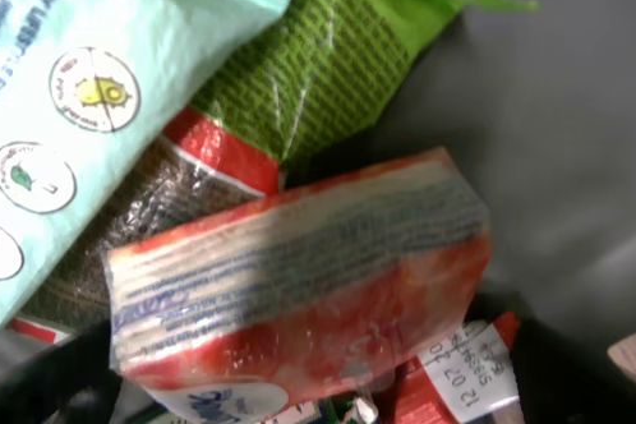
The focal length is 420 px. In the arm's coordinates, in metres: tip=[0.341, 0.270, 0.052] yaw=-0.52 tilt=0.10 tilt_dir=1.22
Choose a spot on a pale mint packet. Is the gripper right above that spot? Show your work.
Pale mint packet: pixel (77, 49)
Where the gripper would land: (316, 341)
Gap right in the image ≈ -0.034 m
Gap up in the image ≈ 0.063 m
Image right, in the arm's axes = (cos(yaw), sin(yaw)) = (cos(-0.52), sin(-0.52)) = (0.868, -0.497)
Image up, in the arm's axes = (-sin(yaw), cos(yaw)) = (0.497, 0.868)
Move = gap right × image right + gap up × image up = -0.034 × (0.868, -0.497) + 0.063 × (0.497, 0.868) = (0.002, 0.072) m
Goal = tip + move = (0.341, 0.270) + (0.002, 0.072) = (0.343, 0.342) m
Length of the move = √(0.002² + 0.072²) = 0.072 m
Lined up (within 0.02 m)? 0.072 ≥ 0.02, so no
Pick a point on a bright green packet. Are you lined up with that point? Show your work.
Bright green packet: pixel (300, 90)
Where the gripper would land: (316, 341)
Gap right in the image ≈ -0.003 m
Gap up in the image ≈ 0.056 m
Image right, in the arm's axes = (cos(yaw), sin(yaw)) = (cos(-0.52), sin(-0.52)) = (0.868, -0.497)
Image up, in the arm's axes = (-sin(yaw), cos(yaw)) = (0.497, 0.868)
Move = gap right × image right + gap up × image up = -0.003 × (0.868, -0.497) + 0.056 × (0.497, 0.868) = (0.025, 0.050) m
Goal = tip + move = (0.341, 0.270) + (0.025, 0.050) = (0.366, 0.320) m
Length of the move = √(0.025² + 0.050²) = 0.056 m
Lined up (within 0.02 m)? 0.056 ≥ 0.02, so no
